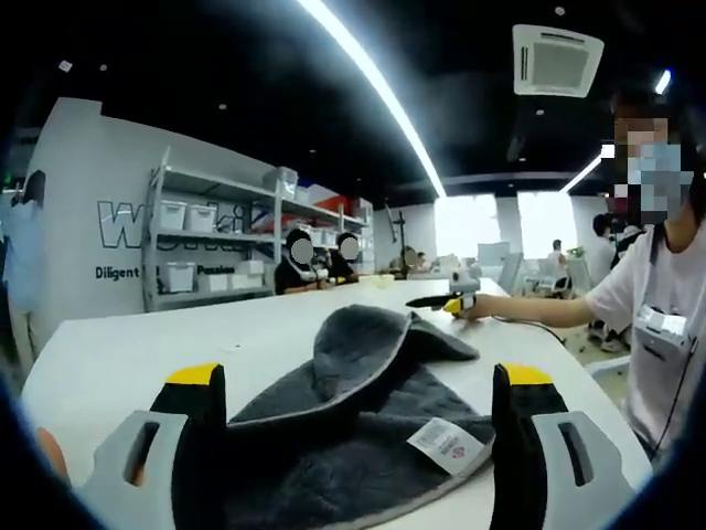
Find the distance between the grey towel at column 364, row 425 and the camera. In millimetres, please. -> 157 millimetres.
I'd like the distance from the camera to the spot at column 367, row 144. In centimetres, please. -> The camera is 334.4 centimetres from the spot at column 367, row 144.
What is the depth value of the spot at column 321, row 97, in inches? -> The spot at column 321, row 97 sits about 82.7 inches away.
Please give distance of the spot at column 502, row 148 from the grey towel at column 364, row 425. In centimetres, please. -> About 450.8 centimetres, straight-line.
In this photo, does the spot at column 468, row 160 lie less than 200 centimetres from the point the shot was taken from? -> No
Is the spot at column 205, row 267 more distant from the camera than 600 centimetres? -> No
